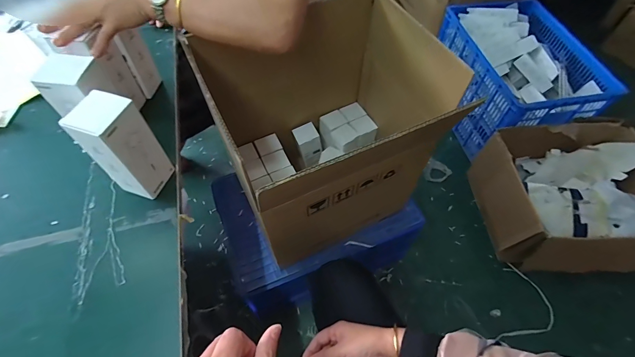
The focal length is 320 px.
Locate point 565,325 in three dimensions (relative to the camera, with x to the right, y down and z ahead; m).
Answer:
(0.872, 0.514, 1.097)

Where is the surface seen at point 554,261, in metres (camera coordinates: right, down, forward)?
(0.829, 0.290, 1.087)

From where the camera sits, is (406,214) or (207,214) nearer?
(406,214)

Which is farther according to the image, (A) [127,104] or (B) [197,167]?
(B) [197,167]

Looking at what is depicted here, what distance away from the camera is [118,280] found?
0.471m

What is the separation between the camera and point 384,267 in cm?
119.9

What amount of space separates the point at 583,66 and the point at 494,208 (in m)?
0.797

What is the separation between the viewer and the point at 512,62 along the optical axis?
4.737 ft

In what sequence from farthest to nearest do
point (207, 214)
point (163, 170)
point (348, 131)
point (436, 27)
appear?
point (436, 27) > point (207, 214) > point (348, 131) > point (163, 170)

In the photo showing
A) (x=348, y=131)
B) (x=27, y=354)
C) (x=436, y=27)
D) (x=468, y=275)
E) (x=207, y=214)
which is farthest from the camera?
(x=436, y=27)

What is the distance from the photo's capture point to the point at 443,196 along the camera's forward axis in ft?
4.533

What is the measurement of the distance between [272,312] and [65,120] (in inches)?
35.34

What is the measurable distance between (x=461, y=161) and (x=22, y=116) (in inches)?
59.48

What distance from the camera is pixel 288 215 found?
0.907m

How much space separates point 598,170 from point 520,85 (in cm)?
51.8

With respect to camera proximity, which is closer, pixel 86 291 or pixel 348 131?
pixel 86 291

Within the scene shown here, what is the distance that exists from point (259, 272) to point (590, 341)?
3.754 feet

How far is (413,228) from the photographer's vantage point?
0.966 metres

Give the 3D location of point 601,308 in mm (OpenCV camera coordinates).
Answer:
(1012, 461, 1107)

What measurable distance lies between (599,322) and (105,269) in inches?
58.02

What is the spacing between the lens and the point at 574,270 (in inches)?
41.85

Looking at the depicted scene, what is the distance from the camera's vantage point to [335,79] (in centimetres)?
92.2

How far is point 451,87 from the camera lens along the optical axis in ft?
1.960
